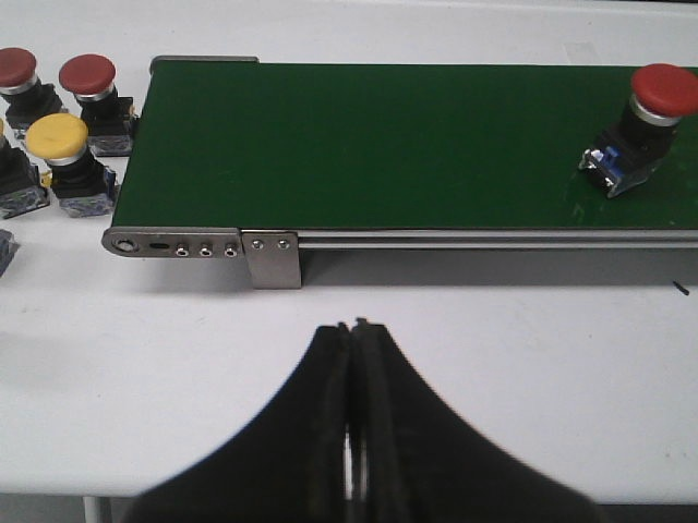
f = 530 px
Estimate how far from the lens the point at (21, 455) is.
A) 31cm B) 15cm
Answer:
A) 31cm
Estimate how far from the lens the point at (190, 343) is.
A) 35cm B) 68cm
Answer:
A) 35cm
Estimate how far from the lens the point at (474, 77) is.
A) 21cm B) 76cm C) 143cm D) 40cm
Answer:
D) 40cm
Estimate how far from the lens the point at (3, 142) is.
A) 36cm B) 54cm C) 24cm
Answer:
A) 36cm
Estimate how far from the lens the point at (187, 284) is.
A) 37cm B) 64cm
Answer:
A) 37cm
